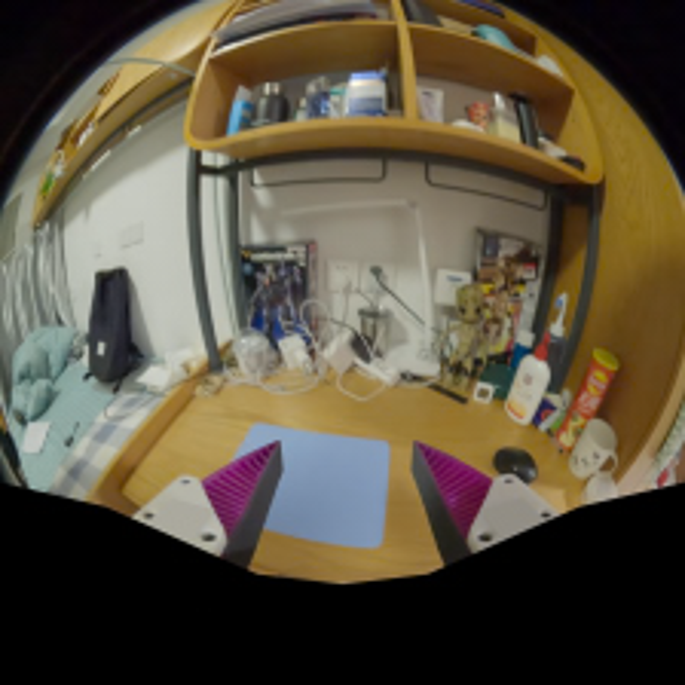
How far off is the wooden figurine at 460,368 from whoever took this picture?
about 589 millimeters
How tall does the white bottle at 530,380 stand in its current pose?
about 157 millimeters
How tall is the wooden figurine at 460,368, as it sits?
about 220 millimeters
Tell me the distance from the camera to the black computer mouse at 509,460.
about 355 millimeters
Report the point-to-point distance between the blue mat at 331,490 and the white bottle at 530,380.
about 420 millimeters
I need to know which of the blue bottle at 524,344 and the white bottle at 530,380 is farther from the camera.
the blue bottle
